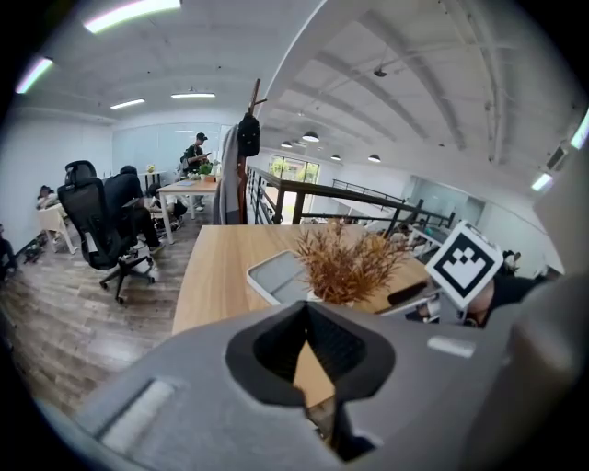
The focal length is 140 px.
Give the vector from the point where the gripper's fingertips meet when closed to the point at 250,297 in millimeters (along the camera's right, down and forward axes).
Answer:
(-145, 122, 234)

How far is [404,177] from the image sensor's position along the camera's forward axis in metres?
4.387

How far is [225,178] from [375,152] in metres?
6.200

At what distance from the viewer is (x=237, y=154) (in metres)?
0.810

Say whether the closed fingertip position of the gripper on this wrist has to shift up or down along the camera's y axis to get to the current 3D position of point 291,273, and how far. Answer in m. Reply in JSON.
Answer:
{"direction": "down", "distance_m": 0.082}

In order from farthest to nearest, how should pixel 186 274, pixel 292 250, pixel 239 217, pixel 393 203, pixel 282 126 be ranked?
pixel 282 126 > pixel 393 203 > pixel 239 217 > pixel 292 250 > pixel 186 274

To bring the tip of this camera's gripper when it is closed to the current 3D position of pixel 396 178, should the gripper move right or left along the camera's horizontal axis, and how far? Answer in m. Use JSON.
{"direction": "right", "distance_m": 3.731}

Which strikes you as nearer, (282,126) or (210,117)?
(210,117)

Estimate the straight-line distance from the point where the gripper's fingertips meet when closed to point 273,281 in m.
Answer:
0.316

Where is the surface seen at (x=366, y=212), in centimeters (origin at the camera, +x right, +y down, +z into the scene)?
(263.3, -84.6, 522.5)

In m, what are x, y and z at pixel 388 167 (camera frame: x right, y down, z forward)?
(3.518, -2.624, 4.719)

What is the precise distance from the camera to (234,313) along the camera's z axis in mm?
291

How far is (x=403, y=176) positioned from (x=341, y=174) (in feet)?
8.947

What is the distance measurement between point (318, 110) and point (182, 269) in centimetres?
533.8

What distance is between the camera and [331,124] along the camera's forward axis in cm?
420.2

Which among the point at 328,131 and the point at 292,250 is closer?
the point at 292,250

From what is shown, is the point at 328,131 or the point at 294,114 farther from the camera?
the point at 328,131

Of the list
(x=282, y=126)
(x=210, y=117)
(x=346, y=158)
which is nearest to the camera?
(x=210, y=117)

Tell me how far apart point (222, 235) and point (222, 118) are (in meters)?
4.680

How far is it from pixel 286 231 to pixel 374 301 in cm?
53.1

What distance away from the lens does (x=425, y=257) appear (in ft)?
7.873

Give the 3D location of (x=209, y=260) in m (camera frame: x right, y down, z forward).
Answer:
(-0.321, 0.097, 0.428)

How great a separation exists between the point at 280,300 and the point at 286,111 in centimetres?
560.4

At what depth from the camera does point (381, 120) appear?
3457 millimetres

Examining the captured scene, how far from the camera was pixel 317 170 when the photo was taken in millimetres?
5900

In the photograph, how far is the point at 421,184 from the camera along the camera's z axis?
13.881 feet

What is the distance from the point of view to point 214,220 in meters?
0.923
